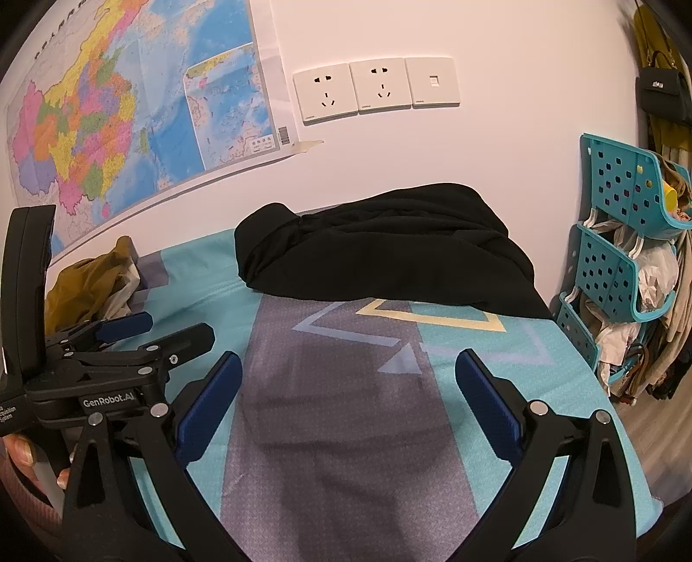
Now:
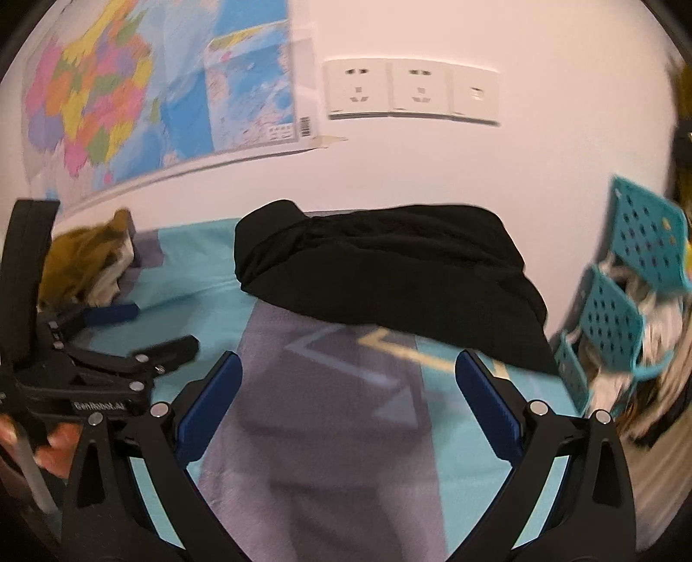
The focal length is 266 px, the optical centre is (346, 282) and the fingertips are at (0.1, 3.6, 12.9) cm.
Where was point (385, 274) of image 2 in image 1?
[373, 251]
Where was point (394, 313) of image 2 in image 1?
[387, 284]
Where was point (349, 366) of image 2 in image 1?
[352, 335]
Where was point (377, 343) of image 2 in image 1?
[376, 312]
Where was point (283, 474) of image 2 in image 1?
[303, 436]
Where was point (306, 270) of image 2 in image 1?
[303, 260]
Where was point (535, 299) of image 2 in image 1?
[519, 258]
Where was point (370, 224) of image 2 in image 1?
[356, 213]
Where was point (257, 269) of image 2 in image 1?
[258, 268]
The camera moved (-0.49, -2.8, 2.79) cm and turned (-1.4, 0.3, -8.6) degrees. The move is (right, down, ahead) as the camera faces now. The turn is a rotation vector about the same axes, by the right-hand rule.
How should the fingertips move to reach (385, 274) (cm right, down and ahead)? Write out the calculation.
Same point in image 1: (373, 251)
Lens distortion: small
Corrected for the turn = (373, 251) rotated by (1.4, -0.3, 8.6) degrees = (377, 249)
Shift in y = 249 − 274 = -25 px
Pixels from centre = 249 − 282 = -33 px
Depth = (focal length × move down − pixels from centre × move ahead) ÷ shift = (266 × (-2.8) − (-33) × 2.79) ÷ (-25) = (-744.8 − (-92.07)) ÷ (-25) = -652.73 ÷ (-25) = 26.1 cm
Right of the camera = (x − centre x) × depth ÷ focal length = (385 − 346) × 26.1 ÷ 266 = 3.8 cm
Down from the camera = (y − centre y) × depth ÷ focal length = (274 − 282) × 26.1 ÷ 266 = -0.8 cm
From the fingertips = (right, down, depth) − fingertips = (3.8, -0.8, 26.1) − (0.1, 3.6, 12.9) = (3.7, -4.4, 13.2) cm
If I closed now, would that point be between the fingertips? no
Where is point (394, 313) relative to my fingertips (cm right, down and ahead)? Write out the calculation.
Same point in image 1: (387, 284)
Lens distortion: small
Corrected for the turn = (387, 284) rotated by (1.4, -0.3, 8.6) degrees = (385, 284)
Shift in y = 284 − 313 = -29 px
Pixels from centre = 284 − 282 = 2 px
Depth = (focal length × move down − pixels from centre × move ahead) ÷ shift = (266 × (-2.8) − 2 × 2.79) ÷ (-29) = (-744.8 − 5.58) ÷ (-29) = -750.38 ÷ (-29) = 25.9 cm
Right of the camera ≈ 4.8 cm
Down from the camera ≈ 3.1 cm
From the fingertips = (right, down, depth) − fingertips = (4.8, 3.1, 25.9) − (0.1, 3.6, 12.9) = (4.7, -0.5, 13.0) cm
If I closed now, would that point be between the fingertips? no
